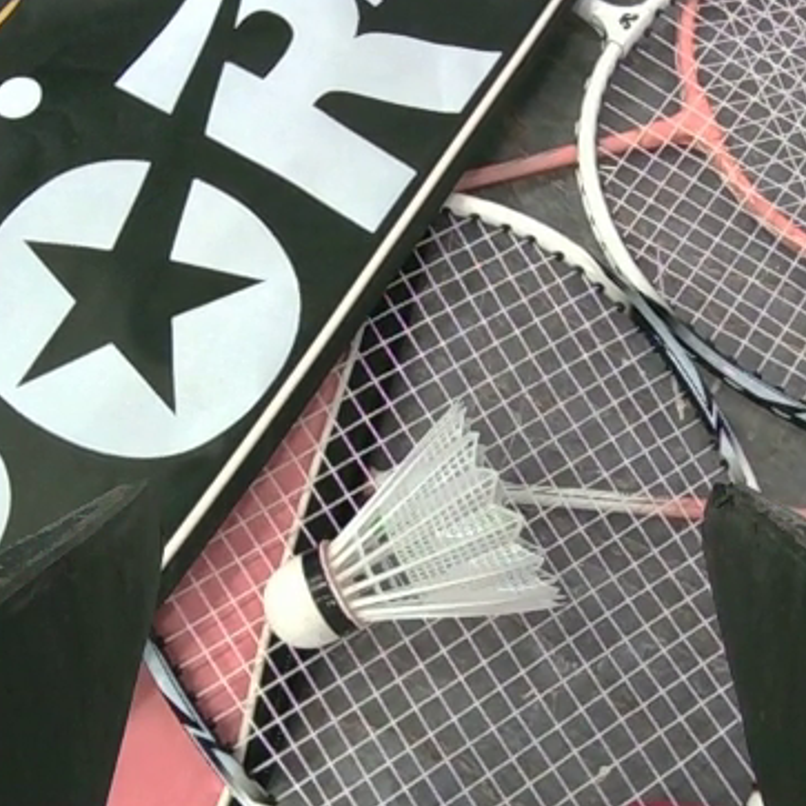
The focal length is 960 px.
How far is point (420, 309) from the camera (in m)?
0.332
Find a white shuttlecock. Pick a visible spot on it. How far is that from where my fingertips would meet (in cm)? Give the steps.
Where the fingertips would meet: pixel (432, 504), depth ≈ 15.0 cm
White shuttlecock: pixel (429, 558), depth ≈ 25.6 cm
Ahead = object depth - fingertip depth = 25.6 - 15.0 = 10.6 cm
Right of the fingertips ≈ -0.2 cm
Down from the fingertips ≈ 2.7 cm
Straight-line distance = √(ahead² + right² + down²) = √(10.6² + (-0.2)² + 2.7²) = 10.9 cm
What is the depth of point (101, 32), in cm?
32.3
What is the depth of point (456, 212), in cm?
33.4
